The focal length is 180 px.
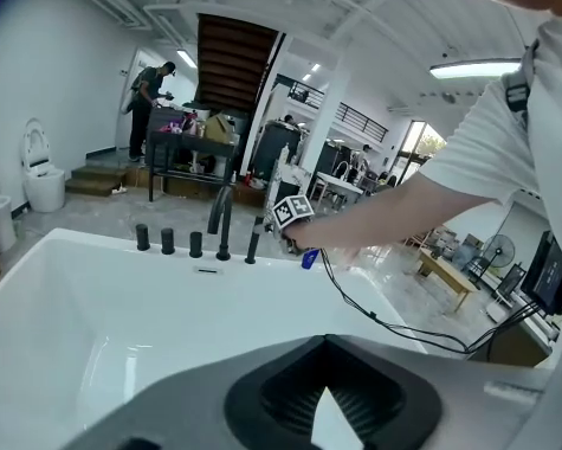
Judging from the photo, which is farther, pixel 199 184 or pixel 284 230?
pixel 199 184

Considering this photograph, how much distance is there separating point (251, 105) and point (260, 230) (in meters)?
4.423

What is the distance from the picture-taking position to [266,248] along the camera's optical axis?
78.35 inches

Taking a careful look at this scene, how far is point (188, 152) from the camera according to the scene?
265.7 centimetres

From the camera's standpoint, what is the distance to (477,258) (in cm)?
300.1

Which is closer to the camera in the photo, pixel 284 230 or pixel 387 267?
pixel 284 230

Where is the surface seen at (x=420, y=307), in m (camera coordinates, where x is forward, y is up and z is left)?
(1.582, -0.970, -1.652)

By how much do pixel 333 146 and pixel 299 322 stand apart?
313.9 centimetres

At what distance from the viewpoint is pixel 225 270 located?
64.2 cm

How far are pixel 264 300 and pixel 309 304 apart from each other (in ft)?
0.522

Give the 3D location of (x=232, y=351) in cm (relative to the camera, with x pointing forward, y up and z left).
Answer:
(37.9, -30.2, 13.2)

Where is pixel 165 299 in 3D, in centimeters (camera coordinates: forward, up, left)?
(46.8, -20.1, 34.6)

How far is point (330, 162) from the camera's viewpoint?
3.150 metres

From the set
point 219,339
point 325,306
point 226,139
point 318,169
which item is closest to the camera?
point 219,339

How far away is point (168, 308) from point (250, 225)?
191.3 centimetres

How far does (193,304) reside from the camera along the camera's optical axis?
0.483m

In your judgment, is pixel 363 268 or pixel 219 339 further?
pixel 363 268

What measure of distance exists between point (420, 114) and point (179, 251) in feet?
14.271

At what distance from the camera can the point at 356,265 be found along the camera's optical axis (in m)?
2.114

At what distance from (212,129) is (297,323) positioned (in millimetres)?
2667

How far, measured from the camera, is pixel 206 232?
6.298ft

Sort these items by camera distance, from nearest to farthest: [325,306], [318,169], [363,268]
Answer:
[325,306]
[363,268]
[318,169]

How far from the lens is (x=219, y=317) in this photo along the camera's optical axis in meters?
0.465
